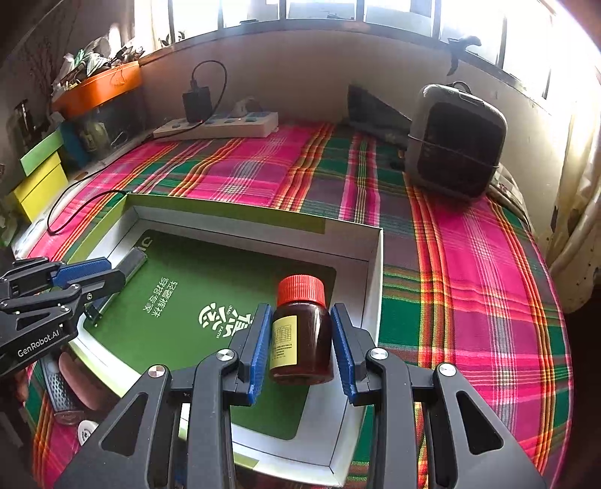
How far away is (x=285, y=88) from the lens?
362mm

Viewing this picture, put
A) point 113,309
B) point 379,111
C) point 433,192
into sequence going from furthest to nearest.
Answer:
point 379,111
point 433,192
point 113,309

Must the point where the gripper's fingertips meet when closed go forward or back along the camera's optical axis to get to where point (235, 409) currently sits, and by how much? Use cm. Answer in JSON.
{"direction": "back", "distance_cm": 2.6}

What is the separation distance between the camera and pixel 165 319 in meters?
0.14

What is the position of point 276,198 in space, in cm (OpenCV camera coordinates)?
(-2.2, -5.5, 22.7)

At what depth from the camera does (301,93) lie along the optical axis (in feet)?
1.19

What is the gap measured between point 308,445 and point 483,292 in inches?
7.07

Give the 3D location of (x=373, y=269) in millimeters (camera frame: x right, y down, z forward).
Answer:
(48, 11, 145)

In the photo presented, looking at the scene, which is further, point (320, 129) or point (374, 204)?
point (320, 129)

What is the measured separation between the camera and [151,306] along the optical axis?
14.3 cm

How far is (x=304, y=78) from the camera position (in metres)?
0.34

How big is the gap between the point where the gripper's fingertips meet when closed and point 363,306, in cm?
4.4

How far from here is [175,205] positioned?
177 mm

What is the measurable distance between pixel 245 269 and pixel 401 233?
140 millimetres

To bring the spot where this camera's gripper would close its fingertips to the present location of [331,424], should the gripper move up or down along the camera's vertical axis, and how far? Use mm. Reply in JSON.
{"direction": "down", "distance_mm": 56}

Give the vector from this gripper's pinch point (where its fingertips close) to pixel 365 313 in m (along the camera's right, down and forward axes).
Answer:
(0.040, 0.001, 0.006)

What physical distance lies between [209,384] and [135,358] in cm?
10.4

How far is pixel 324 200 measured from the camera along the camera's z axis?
8.85 inches

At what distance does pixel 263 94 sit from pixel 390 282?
0.42 m

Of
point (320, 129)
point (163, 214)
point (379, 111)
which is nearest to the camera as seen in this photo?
point (163, 214)

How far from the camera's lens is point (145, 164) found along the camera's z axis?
1.010 ft

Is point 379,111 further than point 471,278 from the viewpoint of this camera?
Yes

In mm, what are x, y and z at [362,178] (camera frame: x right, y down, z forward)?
(76, -88, 258)

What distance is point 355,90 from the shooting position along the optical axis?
1.066 feet

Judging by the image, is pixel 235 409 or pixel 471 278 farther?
pixel 471 278

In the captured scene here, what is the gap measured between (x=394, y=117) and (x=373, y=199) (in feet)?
0.66

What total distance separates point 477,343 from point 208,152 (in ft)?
1.30
